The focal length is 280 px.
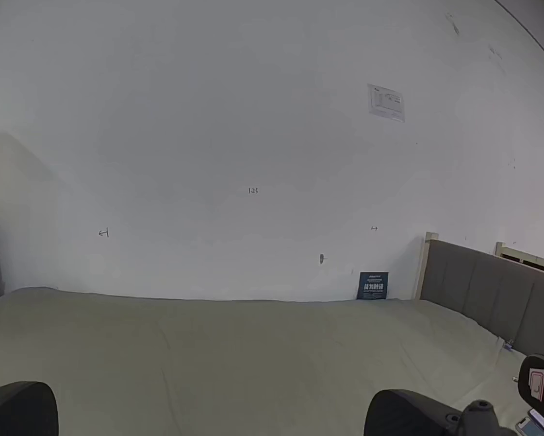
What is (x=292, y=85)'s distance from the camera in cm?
118.1

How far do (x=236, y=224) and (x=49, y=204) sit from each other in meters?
0.869

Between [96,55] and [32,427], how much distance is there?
1.435 m

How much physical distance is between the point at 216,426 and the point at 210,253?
799mm

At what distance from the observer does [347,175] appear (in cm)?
126.5

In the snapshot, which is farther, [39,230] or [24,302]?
[39,230]

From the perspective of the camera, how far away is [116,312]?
0.835 meters

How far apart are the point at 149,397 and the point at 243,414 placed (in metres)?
0.201

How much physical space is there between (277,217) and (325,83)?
677mm

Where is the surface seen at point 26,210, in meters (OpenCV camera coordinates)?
(-1.123, -0.084, 0.934)

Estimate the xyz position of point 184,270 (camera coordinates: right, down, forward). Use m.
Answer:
(-0.373, 0.223, 1.123)

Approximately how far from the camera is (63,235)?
3.239ft

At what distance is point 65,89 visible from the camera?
946mm

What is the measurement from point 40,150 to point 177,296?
0.953m

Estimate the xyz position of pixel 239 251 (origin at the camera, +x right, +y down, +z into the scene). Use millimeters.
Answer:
(-141, 142, 1173)

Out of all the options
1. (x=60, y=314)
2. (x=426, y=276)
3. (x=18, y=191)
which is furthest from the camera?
(x=426, y=276)

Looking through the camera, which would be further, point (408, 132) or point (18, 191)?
point (408, 132)

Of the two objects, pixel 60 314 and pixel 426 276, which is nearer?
pixel 60 314

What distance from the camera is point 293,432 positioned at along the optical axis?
41.1 cm

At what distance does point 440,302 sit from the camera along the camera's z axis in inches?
45.14

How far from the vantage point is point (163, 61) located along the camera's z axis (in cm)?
104.7

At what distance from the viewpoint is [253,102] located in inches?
45.20

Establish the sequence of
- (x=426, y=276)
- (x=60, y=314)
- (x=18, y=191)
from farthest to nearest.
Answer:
(x=426, y=276) > (x=18, y=191) > (x=60, y=314)
